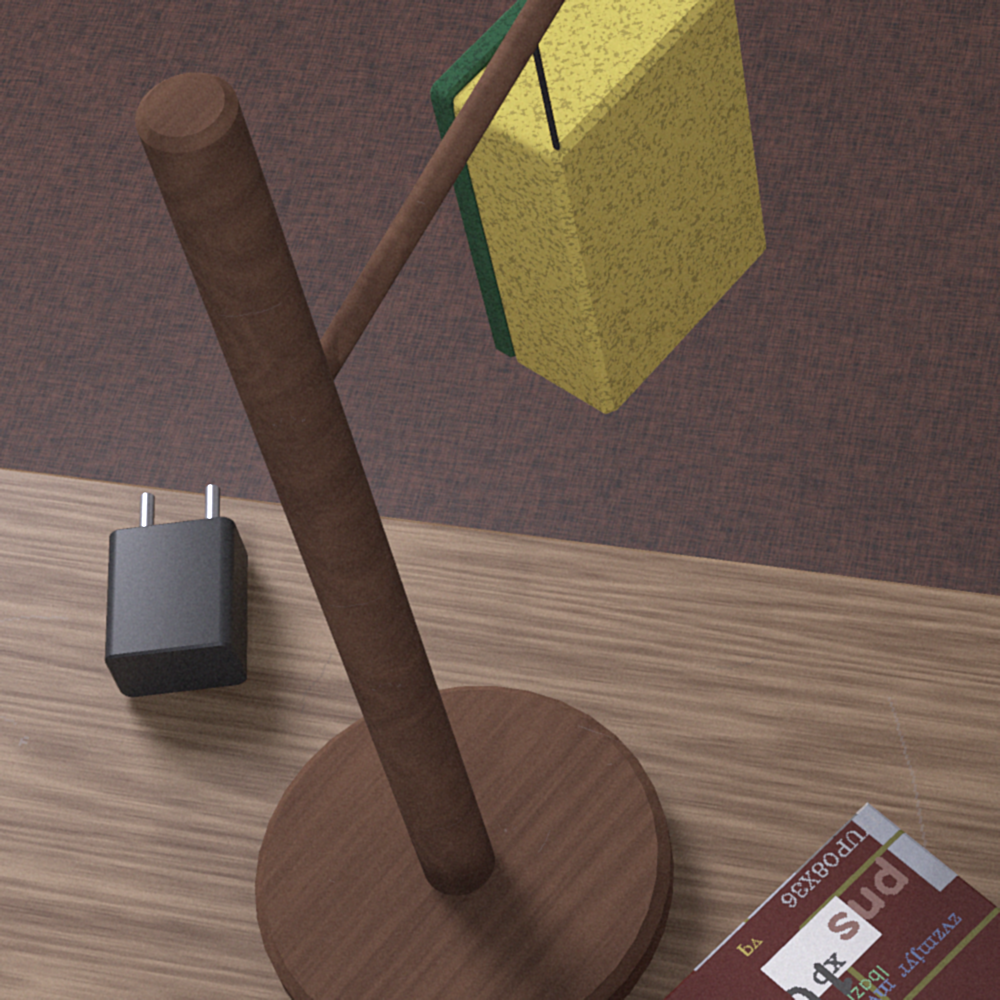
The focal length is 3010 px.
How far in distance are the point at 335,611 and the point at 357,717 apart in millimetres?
166

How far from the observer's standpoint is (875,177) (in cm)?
175.6

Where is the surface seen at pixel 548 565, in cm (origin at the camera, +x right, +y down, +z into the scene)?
(1.4, 1.8, 83.8)

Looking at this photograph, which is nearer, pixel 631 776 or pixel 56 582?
pixel 631 776

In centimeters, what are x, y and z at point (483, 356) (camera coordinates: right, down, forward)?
(-0.9, -8.2, 172.8)

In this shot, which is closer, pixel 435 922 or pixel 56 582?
pixel 435 922

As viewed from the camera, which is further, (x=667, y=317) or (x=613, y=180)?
(x=667, y=317)

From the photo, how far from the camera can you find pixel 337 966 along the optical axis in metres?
0.764

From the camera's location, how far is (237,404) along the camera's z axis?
5.695 feet

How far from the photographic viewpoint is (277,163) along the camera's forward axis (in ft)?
6.018

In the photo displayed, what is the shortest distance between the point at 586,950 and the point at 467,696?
0.082 metres

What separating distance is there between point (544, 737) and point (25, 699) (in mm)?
152

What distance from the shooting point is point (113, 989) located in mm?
786

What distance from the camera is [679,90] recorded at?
26.30 inches

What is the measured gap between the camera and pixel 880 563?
1609 mm

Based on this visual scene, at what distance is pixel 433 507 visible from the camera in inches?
65.92

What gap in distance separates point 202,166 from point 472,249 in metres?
0.175

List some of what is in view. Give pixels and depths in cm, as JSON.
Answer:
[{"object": "sponge", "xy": [614, 191], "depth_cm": 66.7}]
